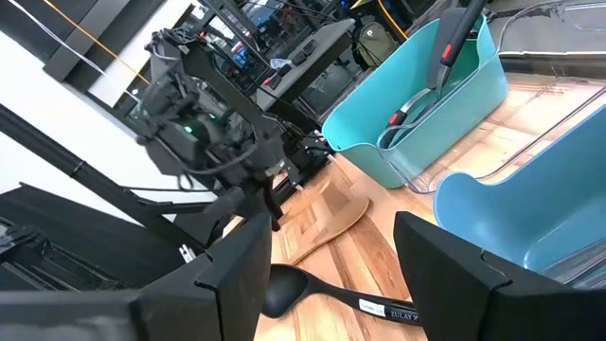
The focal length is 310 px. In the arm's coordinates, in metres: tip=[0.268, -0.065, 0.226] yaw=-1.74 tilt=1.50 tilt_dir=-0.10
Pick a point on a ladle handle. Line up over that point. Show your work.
Ladle handle: at (365, 305)
Going straight down, the gripper lands: below the image
Offset right in the image ≈ -0.120 m
Offset up in the image ≈ 0.160 m
Image right, in the arm's axes = (cos(yaw), sin(yaw)) = (cos(-1.74), sin(-1.74)) = (-0.168, -0.986)
Image up, in the arm's axes = (-sin(yaw), cos(yaw)) = (0.986, -0.168)
Move = offset right · image right + offset up · image up = -0.120 · (-0.168, -0.986) + 0.160 · (0.986, -0.168) = (0.178, 0.091) m
Target = tip + move = (0.268, -0.065) + (0.178, 0.091) = (0.446, 0.026) m
Distance to move = √(0.178² + 0.091²) = 0.200 m
Lined up already (within 0.02 m)? 0.200 ≥ 0.02, so no
